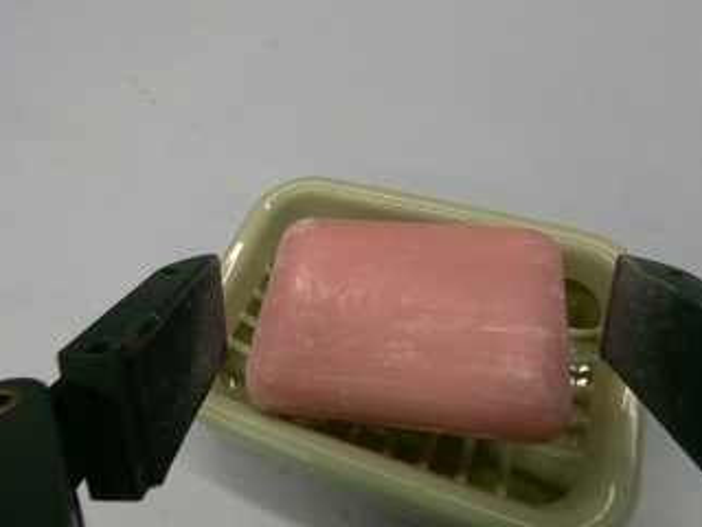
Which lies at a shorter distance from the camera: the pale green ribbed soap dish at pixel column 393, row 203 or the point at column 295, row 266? The point at column 295, row 266, I think.
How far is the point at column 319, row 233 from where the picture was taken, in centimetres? Its depth is about 13.0 cm.
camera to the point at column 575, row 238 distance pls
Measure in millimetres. Estimated at 133 mm.
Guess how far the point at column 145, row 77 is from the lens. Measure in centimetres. Roughly 26.3 cm.
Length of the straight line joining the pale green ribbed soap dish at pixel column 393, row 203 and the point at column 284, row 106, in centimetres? 11.0 cm
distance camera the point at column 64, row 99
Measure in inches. 10.4 in.
